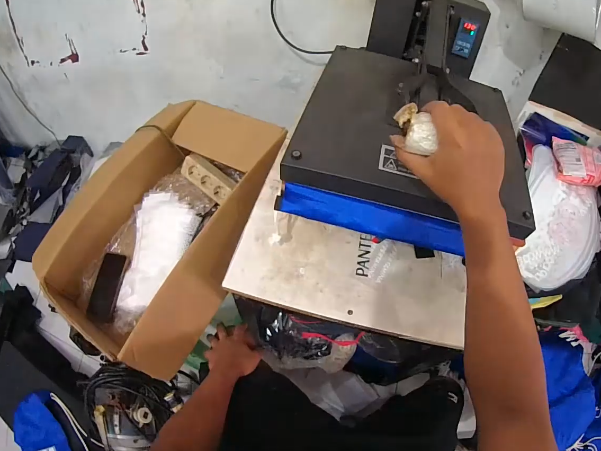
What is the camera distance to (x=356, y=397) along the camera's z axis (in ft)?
3.20

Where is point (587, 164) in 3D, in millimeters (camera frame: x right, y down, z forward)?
(796, -183, 641)

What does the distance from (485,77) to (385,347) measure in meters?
0.83

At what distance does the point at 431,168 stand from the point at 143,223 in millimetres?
701

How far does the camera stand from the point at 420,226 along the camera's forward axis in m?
0.44

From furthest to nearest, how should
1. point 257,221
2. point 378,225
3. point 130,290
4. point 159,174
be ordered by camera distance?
point 159,174 > point 130,290 > point 257,221 > point 378,225

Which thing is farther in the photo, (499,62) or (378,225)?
(499,62)

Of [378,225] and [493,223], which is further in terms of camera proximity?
[378,225]

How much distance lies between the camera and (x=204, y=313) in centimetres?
60.3

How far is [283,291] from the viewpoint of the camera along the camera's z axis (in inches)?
21.06

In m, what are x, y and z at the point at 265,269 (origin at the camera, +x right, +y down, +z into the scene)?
(-0.060, 0.075, 0.557)

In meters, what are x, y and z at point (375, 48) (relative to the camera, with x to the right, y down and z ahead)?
(0.168, -0.427, 0.686)

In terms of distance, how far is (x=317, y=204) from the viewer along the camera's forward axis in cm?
45.8

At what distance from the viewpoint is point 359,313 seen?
20.30 inches

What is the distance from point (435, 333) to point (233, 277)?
1.174 feet

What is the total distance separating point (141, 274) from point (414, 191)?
0.62m

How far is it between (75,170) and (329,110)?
1.92 meters

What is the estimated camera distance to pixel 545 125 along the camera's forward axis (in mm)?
743

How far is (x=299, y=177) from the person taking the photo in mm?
446

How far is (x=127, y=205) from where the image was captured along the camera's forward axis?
76.2cm

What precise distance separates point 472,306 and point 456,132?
7.24 inches

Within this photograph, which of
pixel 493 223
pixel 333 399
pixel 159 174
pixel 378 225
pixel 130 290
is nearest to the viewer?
pixel 493 223

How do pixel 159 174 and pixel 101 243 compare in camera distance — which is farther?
pixel 159 174
